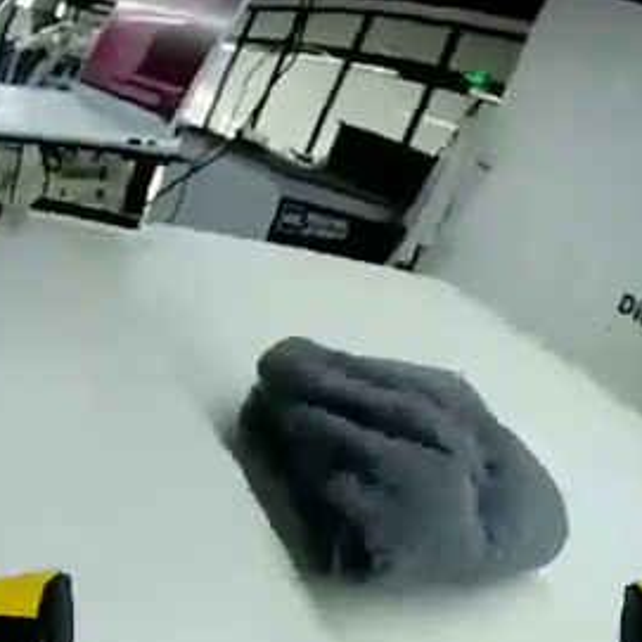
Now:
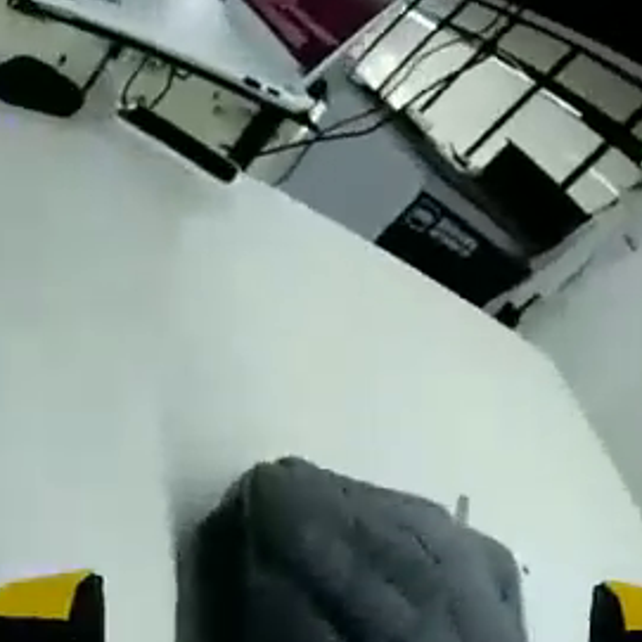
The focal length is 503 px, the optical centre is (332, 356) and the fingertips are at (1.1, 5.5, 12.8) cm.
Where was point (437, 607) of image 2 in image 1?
[415, 390]
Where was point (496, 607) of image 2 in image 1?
[457, 389]
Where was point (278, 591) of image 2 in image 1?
[310, 414]
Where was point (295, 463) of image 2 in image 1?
[289, 341]
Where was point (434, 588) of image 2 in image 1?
[409, 383]
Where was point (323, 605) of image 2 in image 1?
[342, 407]
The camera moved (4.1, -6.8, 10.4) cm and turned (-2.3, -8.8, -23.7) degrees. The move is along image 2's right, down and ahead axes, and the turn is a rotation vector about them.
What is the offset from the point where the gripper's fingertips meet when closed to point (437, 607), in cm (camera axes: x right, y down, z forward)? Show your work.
Same point in image 1: (415, 390)
Lens distortion: too large to triangulate
Estimated depth ≈ 18.6 cm
Right of the camera ≈ 4.3 cm
Down from the camera ≈ 10.4 cm
From the fingertips = (right, down, depth) − fingertips = (4.3, 10.4, 18.6) − (1.1, 5.5, 12.8) = (3.2, 4.9, 5.8) cm
Would closing now pinch that exact spot? no
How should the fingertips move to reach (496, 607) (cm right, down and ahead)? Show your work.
Same point in image 1: (457, 389)
Lens distortion: too large to triangulate
Estimated depth ≈ 20.5 cm
Right of the camera ≈ 7.6 cm
Down from the camera ≈ 11.7 cm
From the fingertips = (right, down, depth) − fingertips = (7.6, 11.7, 20.5) − (1.1, 5.5, 12.8) = (6.5, 6.2, 7.7) cm
Would closing now pinch that exact spot? no
